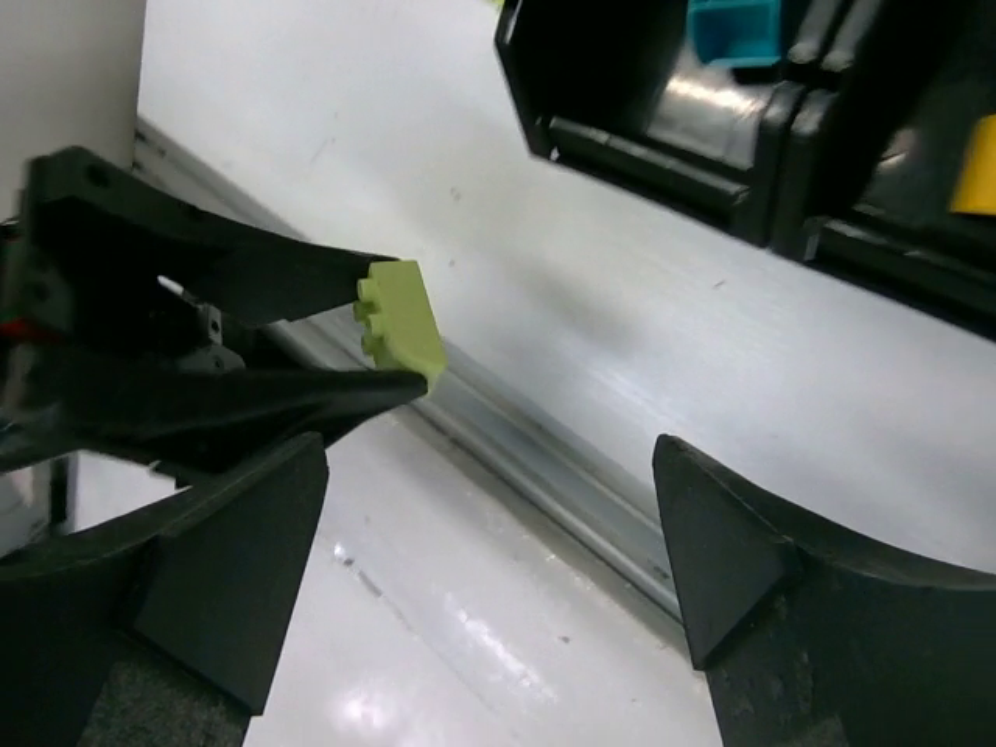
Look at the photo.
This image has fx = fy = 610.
Query: Determine whether the pale lime green lego is within 18 cm of the end-effector fingertips.
Result: yep
